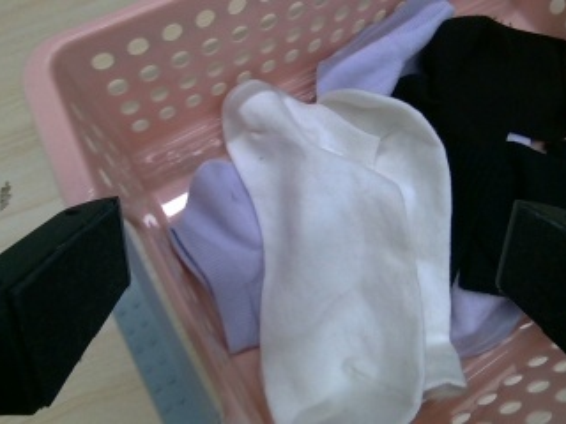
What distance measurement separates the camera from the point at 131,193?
0.544 feet

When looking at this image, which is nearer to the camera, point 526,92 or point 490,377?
point 490,377

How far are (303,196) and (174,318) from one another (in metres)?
0.09

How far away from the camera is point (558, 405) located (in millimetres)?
160

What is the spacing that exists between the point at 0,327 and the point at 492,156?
20.4 cm

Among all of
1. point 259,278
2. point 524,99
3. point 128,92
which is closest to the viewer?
point 128,92

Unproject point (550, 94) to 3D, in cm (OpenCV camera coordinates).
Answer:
(15.8, -6.9, 22.3)

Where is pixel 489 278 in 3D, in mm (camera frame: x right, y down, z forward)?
(97, 31, 178)

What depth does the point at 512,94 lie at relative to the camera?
0.724 feet

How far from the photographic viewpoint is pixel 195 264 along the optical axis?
7.27 inches

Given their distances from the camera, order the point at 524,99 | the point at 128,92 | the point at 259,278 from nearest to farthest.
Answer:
the point at 128,92 < the point at 259,278 < the point at 524,99

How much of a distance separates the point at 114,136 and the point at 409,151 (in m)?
0.15

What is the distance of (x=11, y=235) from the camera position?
7.93 inches

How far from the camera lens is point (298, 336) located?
177mm

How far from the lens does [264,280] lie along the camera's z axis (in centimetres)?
19.2

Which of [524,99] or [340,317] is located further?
[524,99]

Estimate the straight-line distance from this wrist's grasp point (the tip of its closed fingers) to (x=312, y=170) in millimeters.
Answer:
78

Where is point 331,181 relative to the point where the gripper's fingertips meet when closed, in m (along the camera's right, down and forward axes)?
(0.012, -0.017, 0.073)

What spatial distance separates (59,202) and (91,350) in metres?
0.08

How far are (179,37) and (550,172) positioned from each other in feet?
0.64

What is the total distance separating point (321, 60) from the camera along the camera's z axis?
0.23 m

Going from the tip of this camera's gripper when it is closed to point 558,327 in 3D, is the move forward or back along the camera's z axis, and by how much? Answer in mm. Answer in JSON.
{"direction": "back", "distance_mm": 36}

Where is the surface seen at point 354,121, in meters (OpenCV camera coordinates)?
(0.038, -0.049, 0.205)

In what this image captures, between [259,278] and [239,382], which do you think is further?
[259,278]

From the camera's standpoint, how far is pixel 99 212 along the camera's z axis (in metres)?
0.08

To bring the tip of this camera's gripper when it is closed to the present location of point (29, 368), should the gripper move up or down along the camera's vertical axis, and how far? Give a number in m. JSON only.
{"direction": "down", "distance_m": 0.022}
